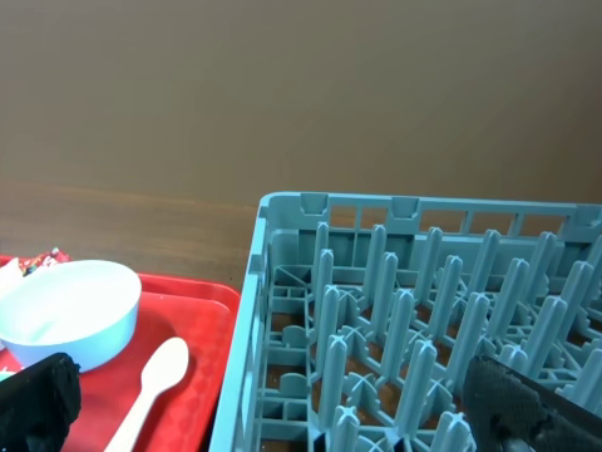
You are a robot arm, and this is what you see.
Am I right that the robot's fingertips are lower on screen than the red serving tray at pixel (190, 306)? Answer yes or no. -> Yes.
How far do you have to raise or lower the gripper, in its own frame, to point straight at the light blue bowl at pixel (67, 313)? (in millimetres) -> Down by 165 millimetres.
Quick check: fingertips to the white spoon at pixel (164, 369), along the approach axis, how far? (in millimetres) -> 173 millimetres.
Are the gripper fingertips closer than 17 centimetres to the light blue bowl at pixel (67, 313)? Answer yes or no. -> No.
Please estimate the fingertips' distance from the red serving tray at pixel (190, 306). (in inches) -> 13.0 inches.
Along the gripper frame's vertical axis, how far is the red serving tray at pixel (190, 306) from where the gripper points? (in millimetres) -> Down by 175 millimetres.
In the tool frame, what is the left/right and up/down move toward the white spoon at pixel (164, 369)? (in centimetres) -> Left by 8.5 centimetres; down by 16.7 centimetres.
